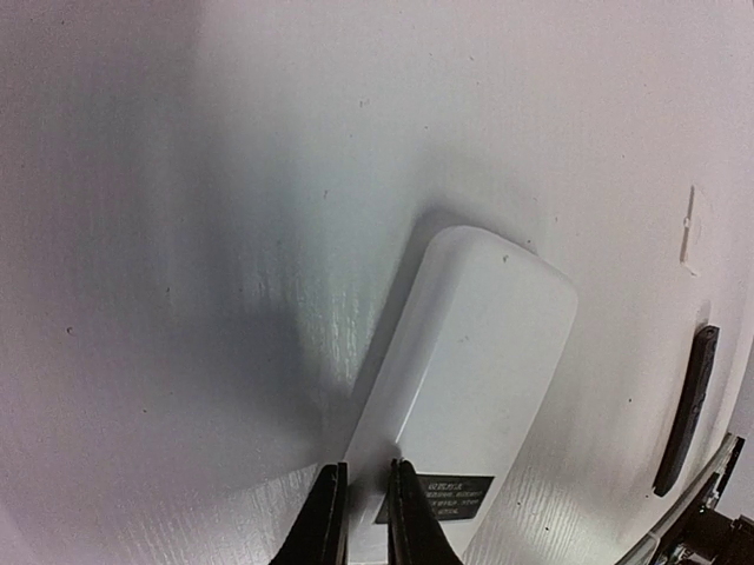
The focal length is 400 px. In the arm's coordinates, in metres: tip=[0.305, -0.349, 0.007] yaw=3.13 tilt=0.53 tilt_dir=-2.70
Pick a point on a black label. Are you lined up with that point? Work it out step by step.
Black label: pixel (456, 497)
Where the gripper would land: (364, 482)
Gap right in the image ≈ 0.026 m
Gap up in the image ≈ -0.013 m
Image right, in the arm's axes = (cos(yaw), sin(yaw)) = (cos(3.13), sin(3.13)) = (-1.000, 0.012)
Image up, in the arm's axes = (-sin(yaw), cos(yaw)) = (-0.012, -1.000)
Move = gap right × image right + gap up × image up = 0.026 × (-1.000, 0.012) + (-0.013) × (-0.012, -1.000) = (-0.026, 0.013) m
New position = tip + move = (0.305, -0.349) + (-0.026, 0.013) = (0.279, -0.336) m
Distance to move = √((-0.026)² + 0.013²) = 0.029 m
Lined up (within 0.02 m)? 0.029 ≥ 0.02, so no
